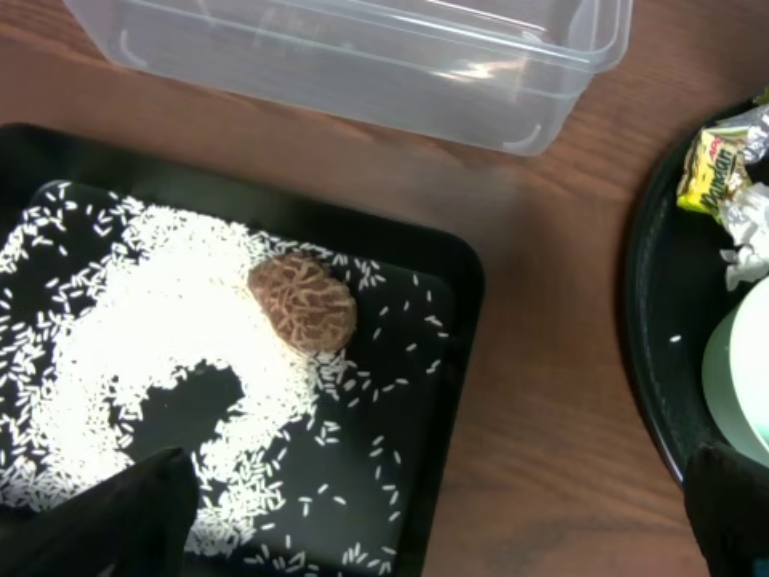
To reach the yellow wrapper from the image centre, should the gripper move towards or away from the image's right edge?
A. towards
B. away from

A

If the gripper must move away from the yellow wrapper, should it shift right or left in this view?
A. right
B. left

B

